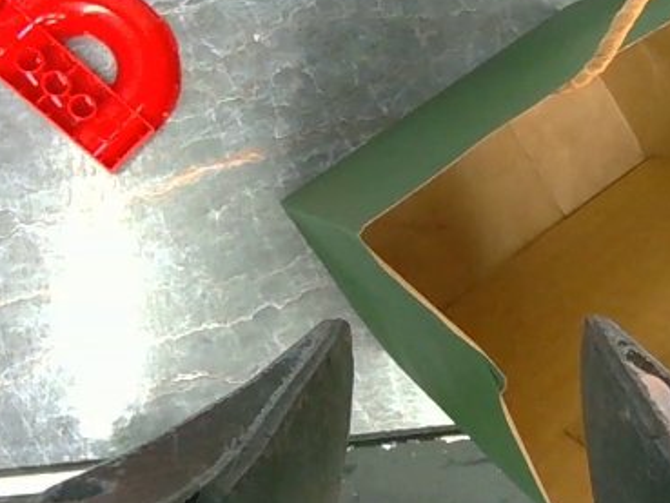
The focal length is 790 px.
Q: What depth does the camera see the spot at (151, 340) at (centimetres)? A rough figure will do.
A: 45 cm
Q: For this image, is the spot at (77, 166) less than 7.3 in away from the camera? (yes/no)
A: no
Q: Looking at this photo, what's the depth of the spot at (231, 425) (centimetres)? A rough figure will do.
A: 10 cm
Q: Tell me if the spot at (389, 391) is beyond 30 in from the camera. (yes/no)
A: no
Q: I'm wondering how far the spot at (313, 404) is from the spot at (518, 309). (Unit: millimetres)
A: 300 mm
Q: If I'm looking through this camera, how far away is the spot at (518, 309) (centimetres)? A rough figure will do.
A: 40 cm
